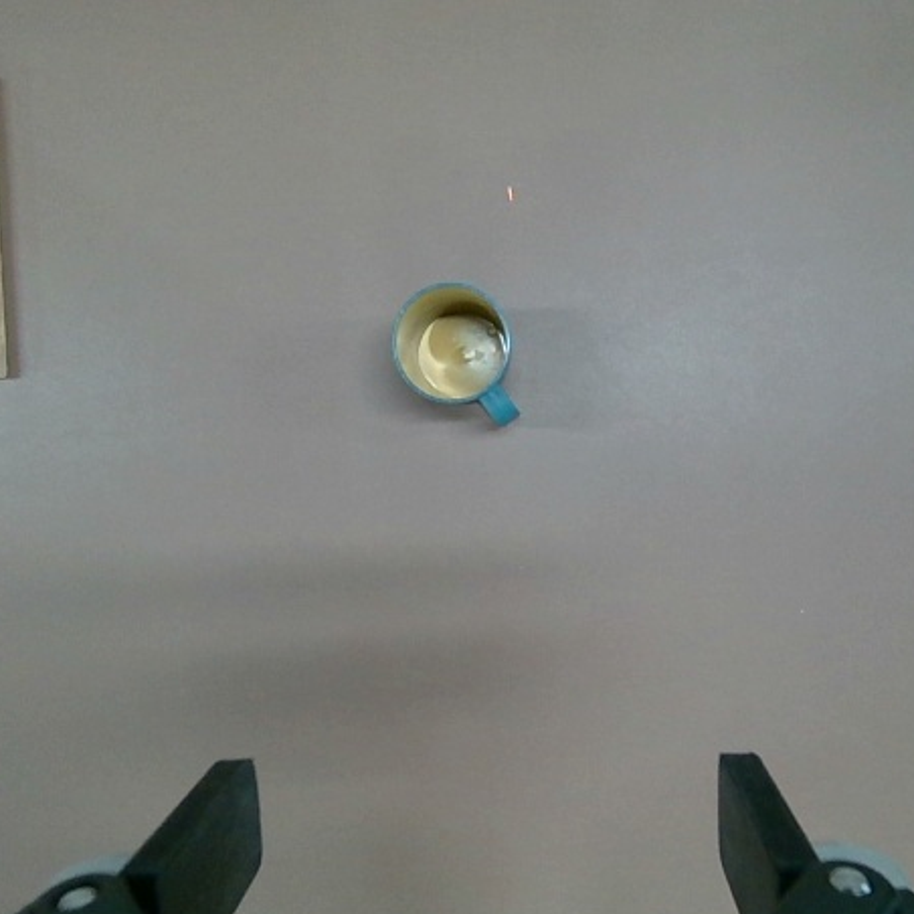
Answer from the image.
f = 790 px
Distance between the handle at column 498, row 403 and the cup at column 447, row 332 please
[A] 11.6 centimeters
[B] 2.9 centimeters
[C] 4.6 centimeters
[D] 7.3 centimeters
[D] 7.3 centimeters
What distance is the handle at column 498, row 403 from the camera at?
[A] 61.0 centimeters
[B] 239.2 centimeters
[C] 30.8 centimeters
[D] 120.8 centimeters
[A] 61.0 centimeters
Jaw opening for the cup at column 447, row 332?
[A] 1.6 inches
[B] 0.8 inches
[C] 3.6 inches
[C] 3.6 inches
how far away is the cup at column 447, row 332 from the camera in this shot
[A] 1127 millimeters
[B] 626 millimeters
[B] 626 millimeters
